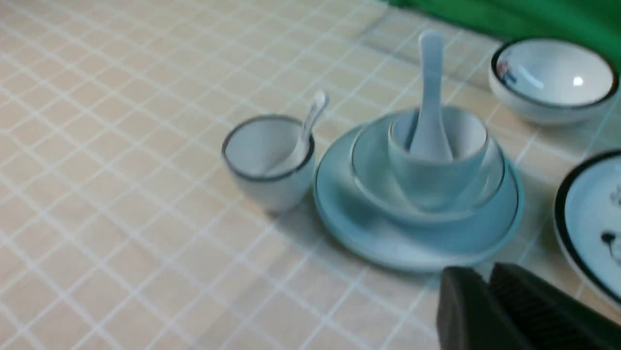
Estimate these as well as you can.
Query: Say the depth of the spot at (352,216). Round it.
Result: approx. 40 cm
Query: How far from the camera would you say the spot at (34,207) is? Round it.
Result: approx. 44 cm
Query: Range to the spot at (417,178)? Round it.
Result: approx. 33 cm
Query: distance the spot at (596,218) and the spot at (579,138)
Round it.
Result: approx. 10 cm
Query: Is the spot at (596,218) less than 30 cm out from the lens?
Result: nope
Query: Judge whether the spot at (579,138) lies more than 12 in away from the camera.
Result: yep
